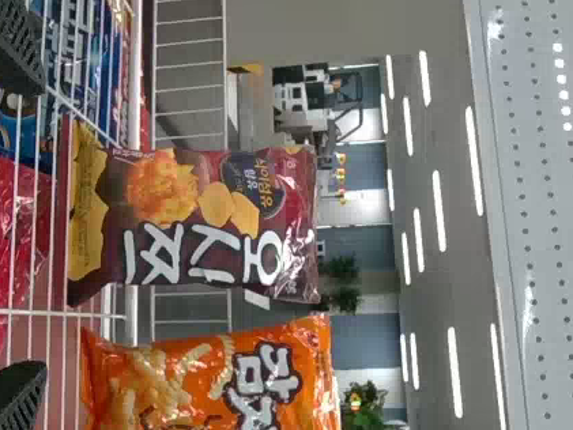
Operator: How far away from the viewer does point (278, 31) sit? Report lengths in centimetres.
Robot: Estimated at 229.4 cm.
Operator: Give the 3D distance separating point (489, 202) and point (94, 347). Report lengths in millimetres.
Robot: It comes to 369 mm.
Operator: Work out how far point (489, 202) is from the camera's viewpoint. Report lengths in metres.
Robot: It's roughly 0.505 m from the lens.
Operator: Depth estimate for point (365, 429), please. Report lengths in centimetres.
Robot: That's 670.4 cm.
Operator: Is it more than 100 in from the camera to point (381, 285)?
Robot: yep
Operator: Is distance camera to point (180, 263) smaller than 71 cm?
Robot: yep
